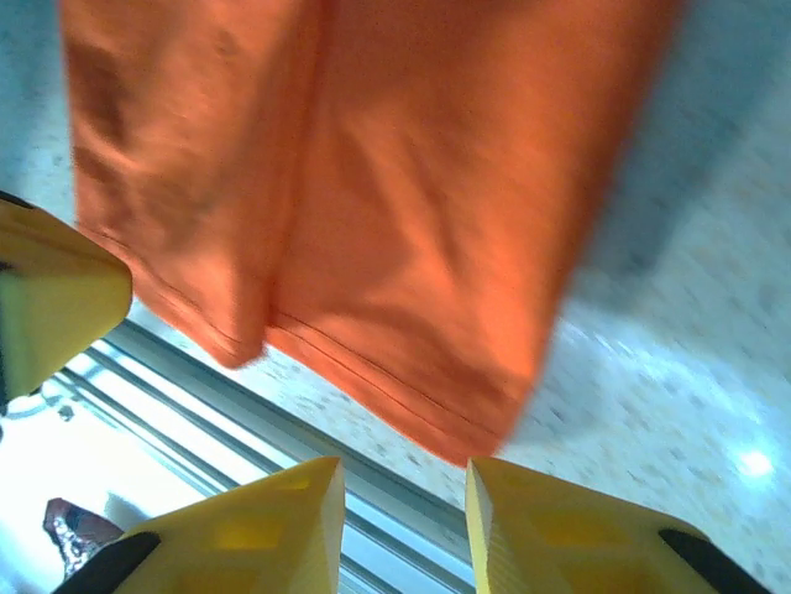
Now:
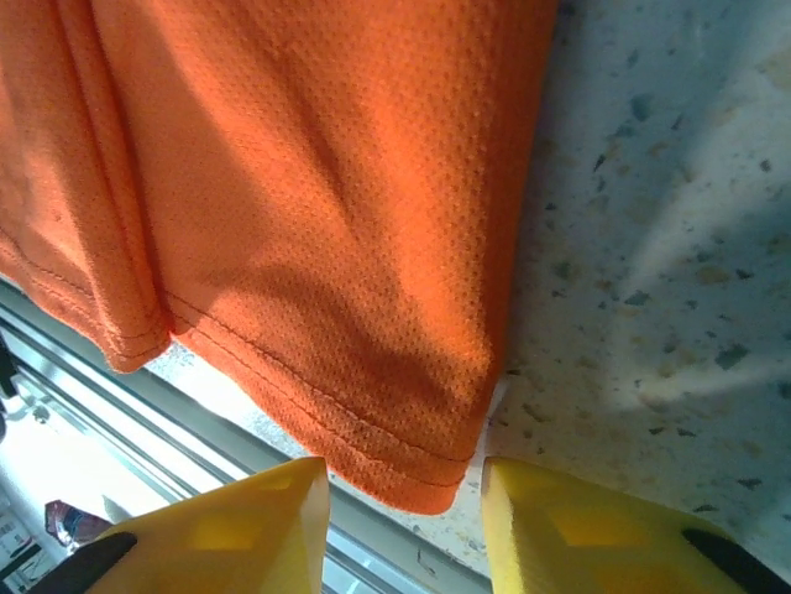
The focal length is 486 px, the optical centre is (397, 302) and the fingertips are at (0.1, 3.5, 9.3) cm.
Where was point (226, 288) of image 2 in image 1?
[343, 315]
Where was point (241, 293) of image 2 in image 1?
[356, 320]
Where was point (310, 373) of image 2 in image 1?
[405, 376]
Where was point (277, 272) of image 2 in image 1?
[390, 310]
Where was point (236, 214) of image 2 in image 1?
[367, 269]
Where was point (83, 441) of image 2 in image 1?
[111, 437]
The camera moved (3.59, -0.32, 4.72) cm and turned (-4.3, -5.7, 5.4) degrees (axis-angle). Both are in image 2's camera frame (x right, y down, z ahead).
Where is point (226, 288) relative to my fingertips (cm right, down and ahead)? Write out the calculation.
Same point in image 1: (343, 315)
Lens distortion: small
Without the rotation = (343, 315) rotated by (4.3, 5.7, -5.4) degrees = (391, 281)
Shift in x = 391 - 226 = 165 px
Pixels from centre = 391 - 397 = -6 px
Depth = (focal length × move right - pixels from centre × move ahead) / shift = (486 × 3.59 - (-6) × 4.72) / 165 = (1744.74 - (-28.32)) / 165 = 1773.06 / 165 = 10.7 cm
Right of the camera = (x - centre x) × depth / focal length = (226 - 397) × 10.7 / 486 = -3.8 cm
Down from the camera = (y - centre y) × depth / focal length = (288 - 302) × 10.7 / 486 = -0.3 cm
Offset = (right, down, depth) - fingertips = (-3.8, -0.3, 10.7) - (0.1, 3.5, 9.3) = (-3.9, -3.8, 1.4) cm
Would the fingertips close on that exact spot? no
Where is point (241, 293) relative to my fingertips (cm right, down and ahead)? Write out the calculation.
Same point in image 1: (356, 320)
Lens distortion: small
Without the rotation = (356, 320) rotated by (4.3, 5.7, -5.4) degrees = (405, 285)
Shift in x = 405 - 241 = 164 px
Pixels from centre = 405 - 397 = 8 px
Depth = (focal length × move right - pixels from centre × move ahead) / shift = (486 × 3.59 - 8 × 4.72) / 164 = (1744.74 - 37.76) / 164 = 1706.98 / 164 = 10.4 cm
Right of the camera = (x - centre x) × depth / focal length = (241 - 397) × 10.4 / 486 = -3.3 cm
Down from the camera = (y - centre y) × depth / focal length = (293 - 302) × 10.4 / 486 = -0.2 cm
Offset = (right, down, depth) - fingertips = (-3.3, -0.2, 10.4) - (0.1, 3.5, 9.3) = (-3.4, -3.7, 1.1) cm
Would the fingertips close on that exact spot? no
